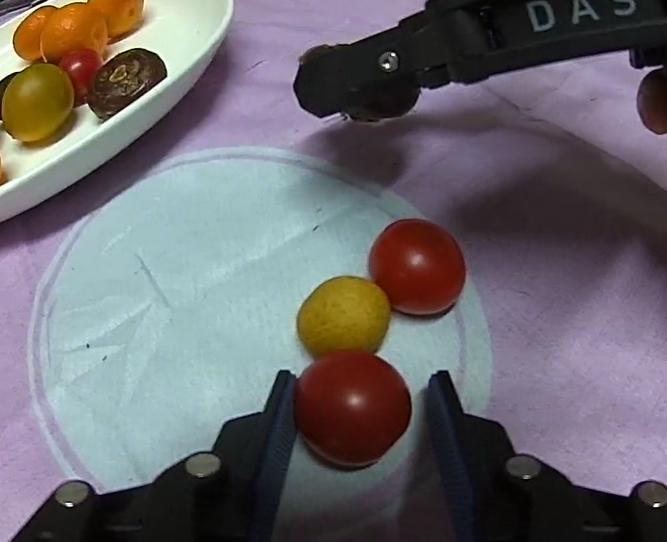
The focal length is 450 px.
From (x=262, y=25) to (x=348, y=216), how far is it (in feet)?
0.608

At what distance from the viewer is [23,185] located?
0.136 meters

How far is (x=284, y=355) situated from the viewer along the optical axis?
0.453 ft

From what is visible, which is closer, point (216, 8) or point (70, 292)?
point (70, 292)

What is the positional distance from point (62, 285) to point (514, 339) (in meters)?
0.167

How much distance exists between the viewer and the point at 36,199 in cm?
15.0

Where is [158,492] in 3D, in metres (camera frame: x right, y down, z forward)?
(-0.033, 0.040, 0.070)

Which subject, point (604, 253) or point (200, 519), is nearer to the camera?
point (200, 519)

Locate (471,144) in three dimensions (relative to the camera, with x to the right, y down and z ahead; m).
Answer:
(0.064, -0.059, 0.195)

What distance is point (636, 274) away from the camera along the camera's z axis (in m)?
0.152

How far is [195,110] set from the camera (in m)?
0.210

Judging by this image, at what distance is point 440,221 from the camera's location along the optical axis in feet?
0.559

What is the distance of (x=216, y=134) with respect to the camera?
0.198 metres

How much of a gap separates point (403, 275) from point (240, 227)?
0.070 metres

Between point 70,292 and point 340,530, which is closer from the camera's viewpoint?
point 340,530

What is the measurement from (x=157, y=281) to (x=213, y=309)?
0.026 metres

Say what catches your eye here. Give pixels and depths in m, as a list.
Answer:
- yellow fruit [344, 316]: 0.122 m
- red cherry tomato [352, 417]: 0.102 m

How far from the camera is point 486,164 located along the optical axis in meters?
0.187
